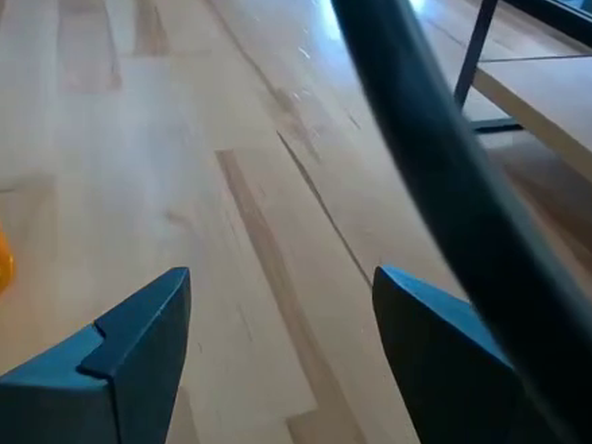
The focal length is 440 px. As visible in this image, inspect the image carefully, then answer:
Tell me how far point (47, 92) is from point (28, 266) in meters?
0.153

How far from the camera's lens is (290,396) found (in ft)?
0.531

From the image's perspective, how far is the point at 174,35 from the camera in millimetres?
367

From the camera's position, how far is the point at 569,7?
1.628 feet

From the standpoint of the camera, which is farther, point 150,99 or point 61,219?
point 150,99

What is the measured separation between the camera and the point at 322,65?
0.363 metres

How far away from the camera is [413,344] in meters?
0.092

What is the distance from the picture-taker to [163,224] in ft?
0.694

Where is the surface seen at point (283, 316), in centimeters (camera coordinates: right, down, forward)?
(-0.6, 3.9, 18.6)

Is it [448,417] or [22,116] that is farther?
[22,116]

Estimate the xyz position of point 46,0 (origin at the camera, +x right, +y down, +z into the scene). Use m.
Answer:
(-0.232, -0.206, 0.386)

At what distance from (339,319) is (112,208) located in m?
0.122

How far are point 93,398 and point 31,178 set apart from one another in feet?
0.686

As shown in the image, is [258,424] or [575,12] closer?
[258,424]

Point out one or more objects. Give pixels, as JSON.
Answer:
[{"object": "dark cable", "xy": [456, 178]}]

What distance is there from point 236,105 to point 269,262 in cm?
13.9

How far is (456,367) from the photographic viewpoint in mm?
78

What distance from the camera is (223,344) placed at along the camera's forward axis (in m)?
0.172
